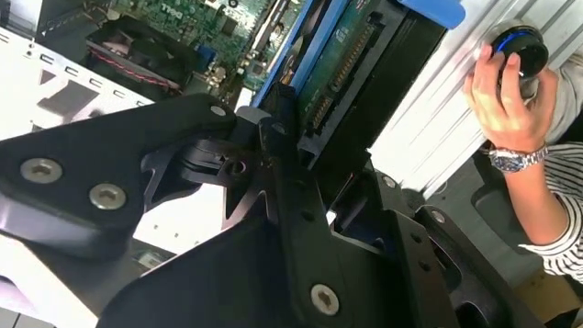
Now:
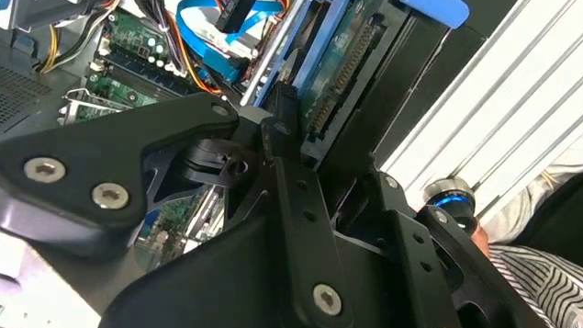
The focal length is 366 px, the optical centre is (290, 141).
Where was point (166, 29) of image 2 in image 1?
out of view
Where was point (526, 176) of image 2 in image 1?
out of view
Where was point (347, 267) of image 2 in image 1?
on the gripper
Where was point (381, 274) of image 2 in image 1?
on the gripper
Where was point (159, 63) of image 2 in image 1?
out of view
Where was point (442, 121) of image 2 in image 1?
out of view
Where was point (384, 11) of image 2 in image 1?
moved
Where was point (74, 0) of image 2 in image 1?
out of view
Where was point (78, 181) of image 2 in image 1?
on the gripper
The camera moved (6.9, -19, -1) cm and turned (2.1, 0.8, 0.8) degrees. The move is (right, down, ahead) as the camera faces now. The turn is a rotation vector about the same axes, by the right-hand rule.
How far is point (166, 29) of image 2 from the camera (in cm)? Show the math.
Same point in image 1: out of view, so can't triangulate
Estimated depth: about 30.5 cm
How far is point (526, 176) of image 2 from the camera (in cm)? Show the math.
Same point in image 1: out of view, so can't triangulate
Estimated depth: about 46.9 cm
